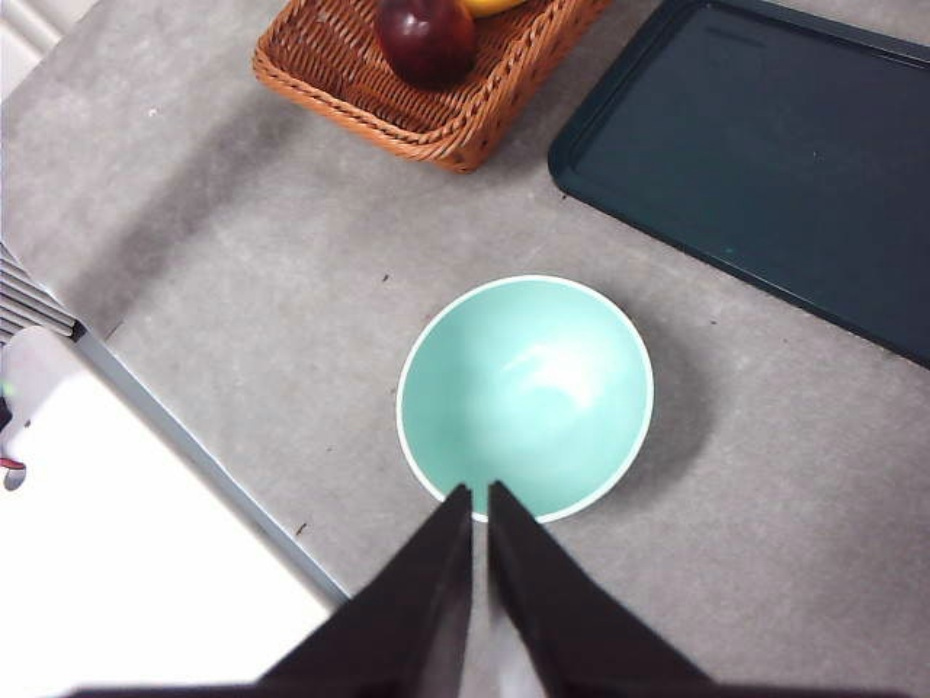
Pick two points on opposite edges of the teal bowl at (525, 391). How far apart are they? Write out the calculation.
Physical size ≈ 12.1 cm
Opposite edges: (397, 399), (651, 399)
Size in the image = 651 - 397 = 254 px
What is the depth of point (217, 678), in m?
0.349
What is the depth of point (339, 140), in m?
0.471
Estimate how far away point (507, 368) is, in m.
0.353
